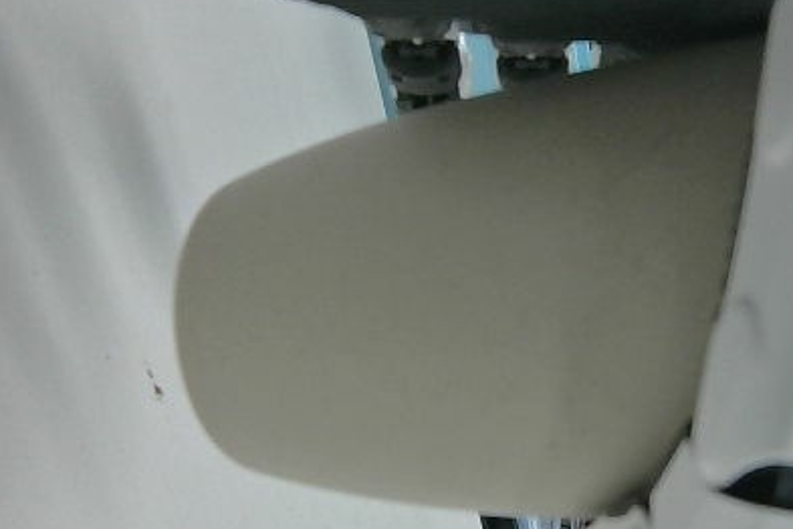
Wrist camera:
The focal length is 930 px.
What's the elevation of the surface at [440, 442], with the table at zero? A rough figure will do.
0.13m
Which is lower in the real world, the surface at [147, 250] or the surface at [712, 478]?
the surface at [147, 250]
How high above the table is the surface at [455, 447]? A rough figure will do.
0.13m
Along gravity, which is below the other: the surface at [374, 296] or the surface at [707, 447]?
the surface at [374, 296]
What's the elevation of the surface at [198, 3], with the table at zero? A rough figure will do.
0.00m
